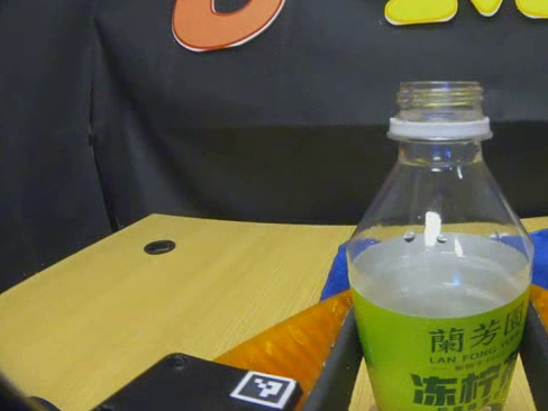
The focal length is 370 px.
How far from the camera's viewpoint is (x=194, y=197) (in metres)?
0.697

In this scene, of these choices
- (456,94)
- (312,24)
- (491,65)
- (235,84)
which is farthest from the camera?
(235,84)

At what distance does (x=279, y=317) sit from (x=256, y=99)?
37.5cm

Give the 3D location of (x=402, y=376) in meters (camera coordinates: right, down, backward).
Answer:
(0.032, 0.062, -0.096)

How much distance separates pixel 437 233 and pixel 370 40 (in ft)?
1.492

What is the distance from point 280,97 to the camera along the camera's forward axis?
0.532 m

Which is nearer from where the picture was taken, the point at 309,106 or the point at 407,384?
the point at 407,384

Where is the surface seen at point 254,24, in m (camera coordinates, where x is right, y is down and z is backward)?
(-0.057, -0.320, -0.521)

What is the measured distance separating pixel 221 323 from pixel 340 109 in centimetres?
35.9

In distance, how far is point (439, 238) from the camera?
0.081 m

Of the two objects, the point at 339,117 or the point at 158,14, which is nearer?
the point at 339,117

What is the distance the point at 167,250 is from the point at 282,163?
0.241m

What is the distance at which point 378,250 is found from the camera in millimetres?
91

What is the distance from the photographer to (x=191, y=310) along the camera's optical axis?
370 mm

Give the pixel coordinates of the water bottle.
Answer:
(438, 362)

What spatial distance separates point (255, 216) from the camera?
641mm

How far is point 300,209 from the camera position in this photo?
0.593 m

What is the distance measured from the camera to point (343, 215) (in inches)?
22.11
